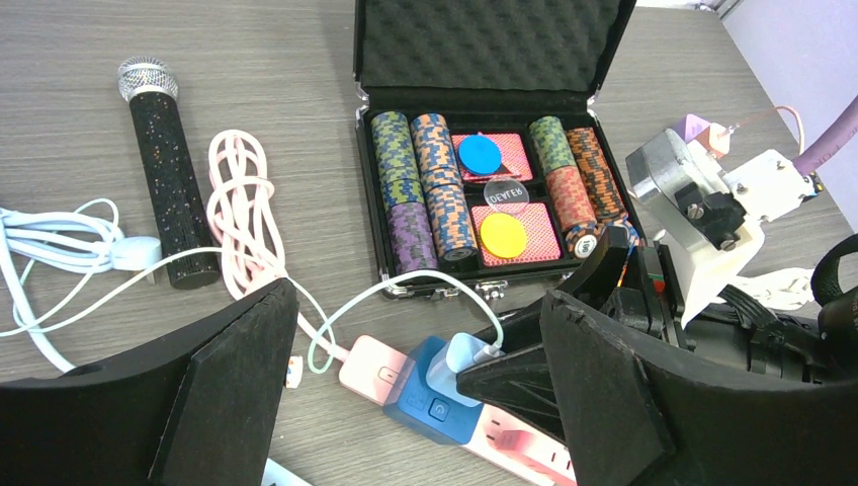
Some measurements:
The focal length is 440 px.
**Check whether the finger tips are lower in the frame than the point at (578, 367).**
no

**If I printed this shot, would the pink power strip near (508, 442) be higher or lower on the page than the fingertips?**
lower

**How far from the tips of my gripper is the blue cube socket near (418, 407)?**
~18.0 cm

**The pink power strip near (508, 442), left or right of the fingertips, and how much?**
right: 6.4 cm

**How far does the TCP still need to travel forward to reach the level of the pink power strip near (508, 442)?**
~1.7 cm

